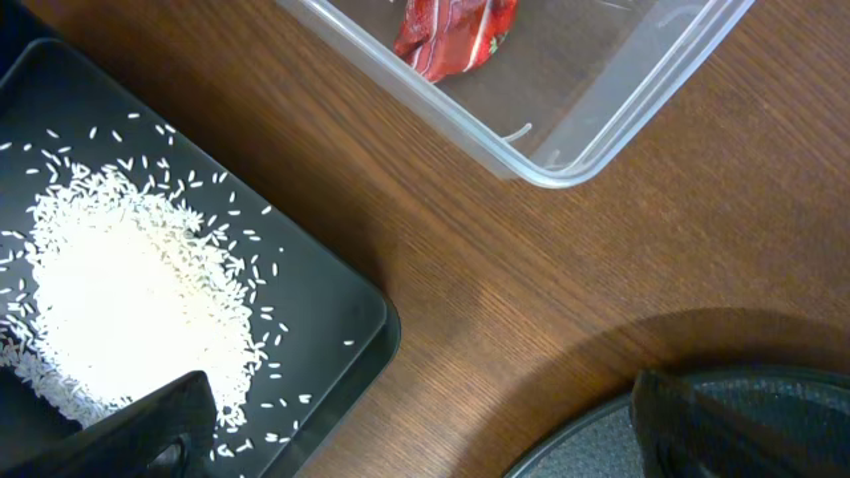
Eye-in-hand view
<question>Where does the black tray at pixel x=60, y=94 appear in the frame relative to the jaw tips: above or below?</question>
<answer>above</answer>
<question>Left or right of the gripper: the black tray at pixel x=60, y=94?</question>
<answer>left</answer>
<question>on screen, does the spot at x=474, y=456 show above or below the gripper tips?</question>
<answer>below</answer>
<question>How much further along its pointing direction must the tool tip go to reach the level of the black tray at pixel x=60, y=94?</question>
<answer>6.9 inches</answer>
